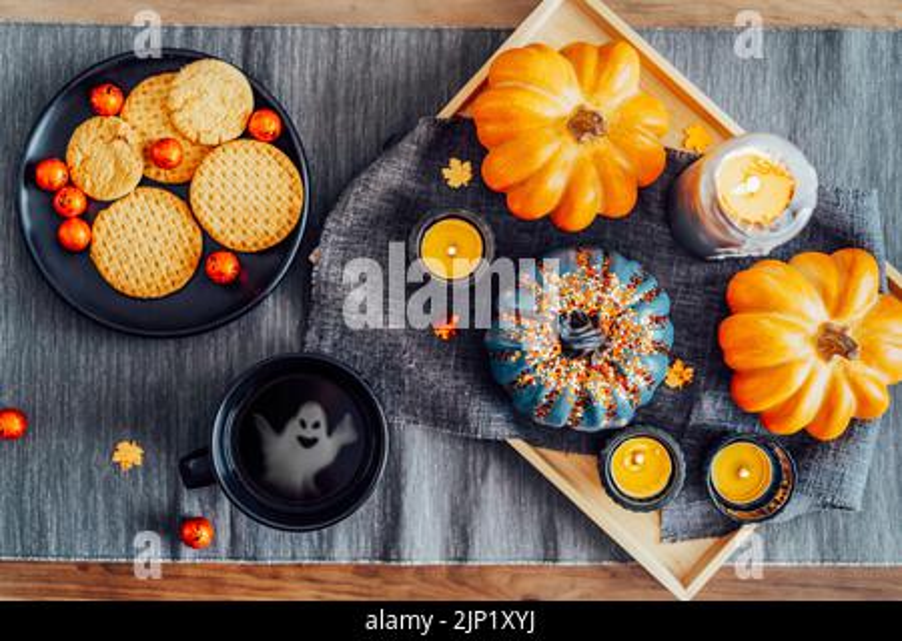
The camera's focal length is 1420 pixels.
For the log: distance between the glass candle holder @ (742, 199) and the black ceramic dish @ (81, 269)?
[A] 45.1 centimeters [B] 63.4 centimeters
[A] 45.1 centimeters
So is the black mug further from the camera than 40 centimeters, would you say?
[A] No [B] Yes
[B] Yes
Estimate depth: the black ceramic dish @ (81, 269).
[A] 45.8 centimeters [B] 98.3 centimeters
[B] 98.3 centimeters
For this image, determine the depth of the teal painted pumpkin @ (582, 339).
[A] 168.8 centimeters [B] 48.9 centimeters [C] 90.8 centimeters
[C] 90.8 centimeters
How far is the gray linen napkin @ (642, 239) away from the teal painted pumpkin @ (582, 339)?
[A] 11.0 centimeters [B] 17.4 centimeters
[A] 11.0 centimeters
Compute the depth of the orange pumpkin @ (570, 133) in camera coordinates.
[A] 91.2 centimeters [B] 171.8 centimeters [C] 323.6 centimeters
[A] 91.2 centimeters
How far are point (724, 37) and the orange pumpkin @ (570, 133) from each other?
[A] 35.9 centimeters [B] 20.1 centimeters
[B] 20.1 centimeters
